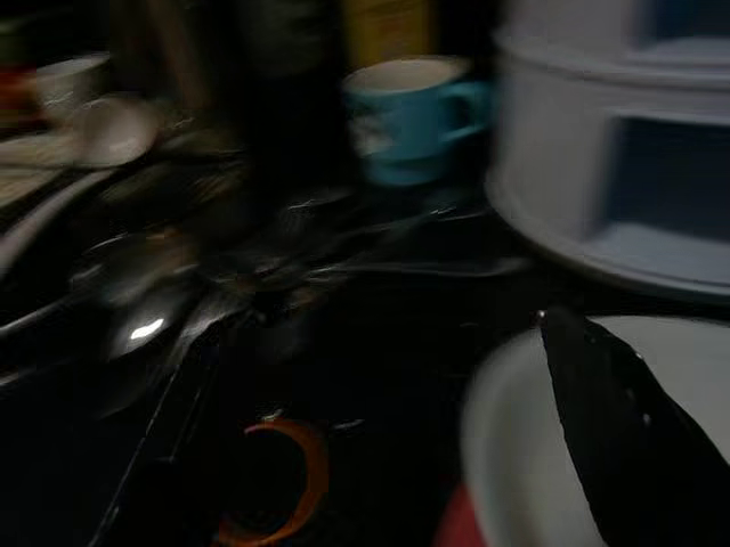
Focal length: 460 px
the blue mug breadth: 4.3 inches
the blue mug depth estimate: 13.7 inches
